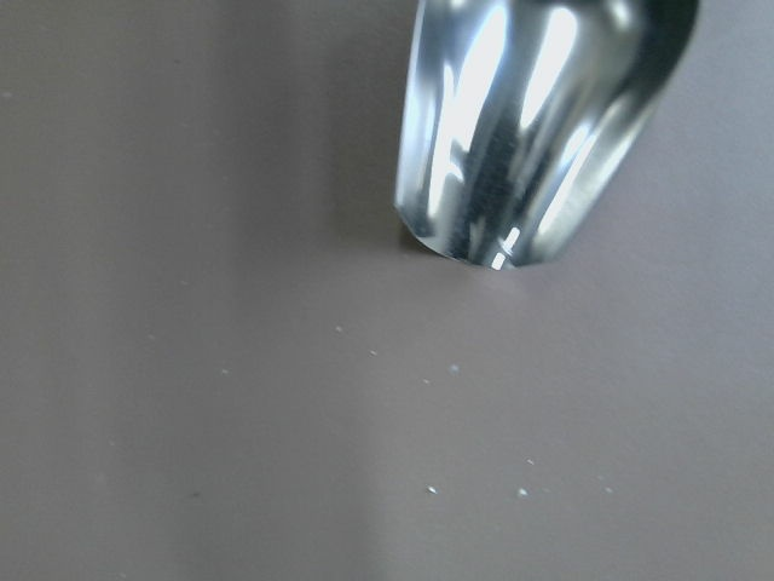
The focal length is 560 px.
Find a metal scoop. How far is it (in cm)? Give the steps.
Location: (533, 93)
Edge pixels: (404, 114), (633, 138)
Apparent size = √((633 − 404)² + (138 − 114)²) = 230 px
True size ≈ 8.8 cm
Distance = focal length × true size / apparent size = 560 × 8.8 / 230 = 21.4 cm
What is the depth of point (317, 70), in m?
0.245
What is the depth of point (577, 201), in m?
0.220
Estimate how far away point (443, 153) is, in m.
0.219
